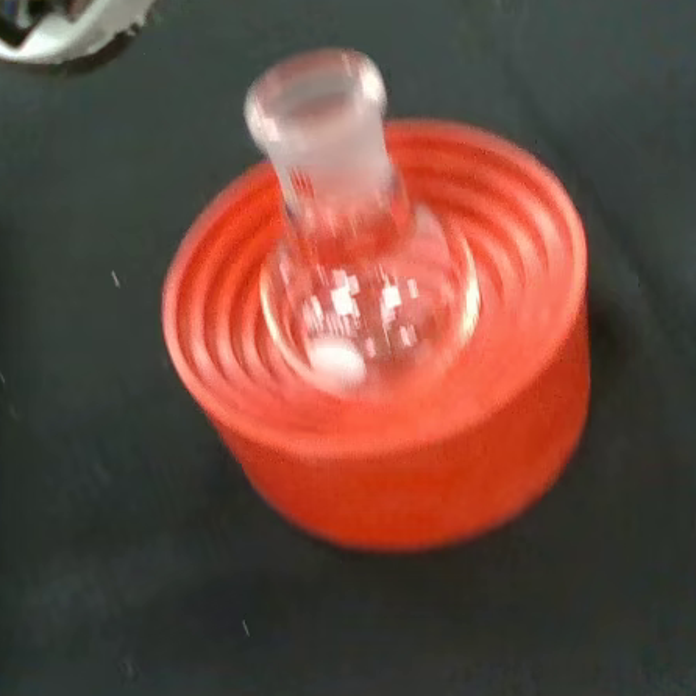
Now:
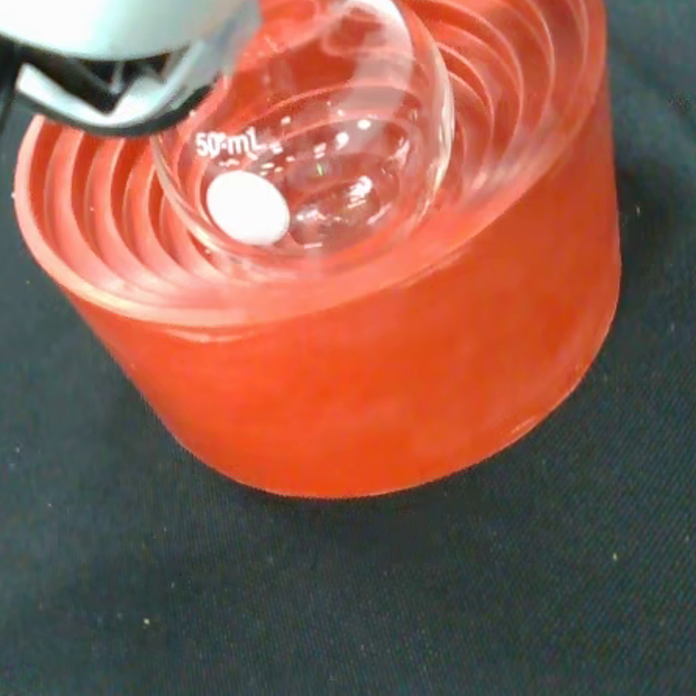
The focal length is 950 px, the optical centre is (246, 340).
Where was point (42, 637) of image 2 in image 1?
[169, 636]
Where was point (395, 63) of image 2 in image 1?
[443, 263]
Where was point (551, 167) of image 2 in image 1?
[547, 359]
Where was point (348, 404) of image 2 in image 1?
[402, 497]
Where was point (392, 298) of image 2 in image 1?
[440, 440]
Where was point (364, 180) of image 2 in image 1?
[417, 339]
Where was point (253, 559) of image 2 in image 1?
[322, 589]
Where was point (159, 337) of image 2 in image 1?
[280, 449]
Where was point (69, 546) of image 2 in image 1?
[184, 571]
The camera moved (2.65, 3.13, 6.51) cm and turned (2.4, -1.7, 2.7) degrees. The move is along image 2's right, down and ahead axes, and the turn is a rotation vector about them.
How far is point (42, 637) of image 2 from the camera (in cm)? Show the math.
Match in image 1: (169, 636)
Lens distortion: small
Without the rotation = (169, 636) rotated by (-2.4, 1.7, -2.7) degrees = (212, 682)
Disparity in x = 212 - 42 = 170 px
Pixels from centre = 212 - 246 = -34 px
Depth = (focal length * move right - pixels from centre * move ahead) / disparity = (950 * 2.65 - (-34) * 6.51) / 170 = (2517.5 - (-221.34)) / 170 = 2738.84 / 170 = 16.1 cm
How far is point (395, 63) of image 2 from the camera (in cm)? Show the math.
Match in image 1: (443, 263)
Lens distortion: small
Without the rotation = (443, 263) rotated by (-2.4, 1.7, -2.7) degrees = (469, 293)
Disparity in y = 293 - 63 = 230 px
Pixels from centre = 293 - 340 = -47 px
Depth = (focal length * move down - pixels from centre * move ahead) / disparity = (950 * 3.13 - (-47) * 6.51) / 230 = (2973.5 - (-305.97)) / 230 = 3279.47 / 230 = 14.3 cm
